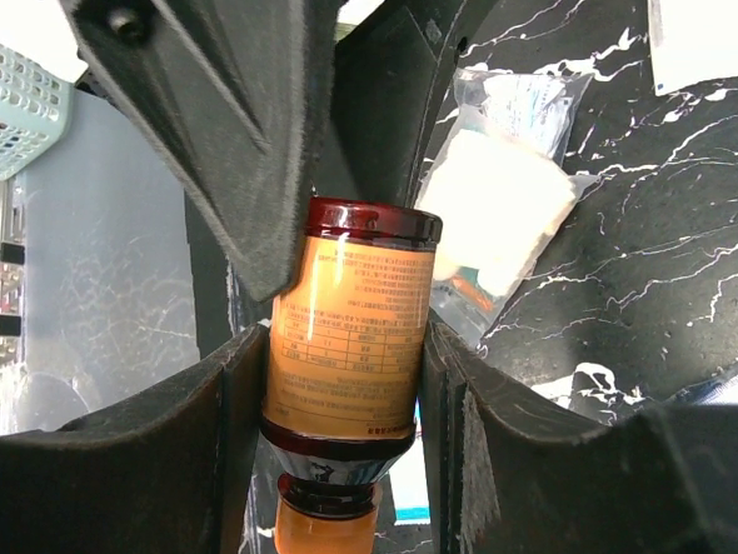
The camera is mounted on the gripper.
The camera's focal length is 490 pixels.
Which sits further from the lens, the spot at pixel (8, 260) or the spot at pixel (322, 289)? the spot at pixel (8, 260)
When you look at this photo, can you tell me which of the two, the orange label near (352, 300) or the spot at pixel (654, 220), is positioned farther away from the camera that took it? the spot at pixel (654, 220)
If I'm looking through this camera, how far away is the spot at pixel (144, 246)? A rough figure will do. roughly 0.54 m
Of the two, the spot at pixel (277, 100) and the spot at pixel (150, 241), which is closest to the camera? the spot at pixel (277, 100)
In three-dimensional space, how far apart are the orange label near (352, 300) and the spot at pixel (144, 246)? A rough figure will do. roughly 0.49 m
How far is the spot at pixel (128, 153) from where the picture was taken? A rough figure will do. roughly 0.59 m
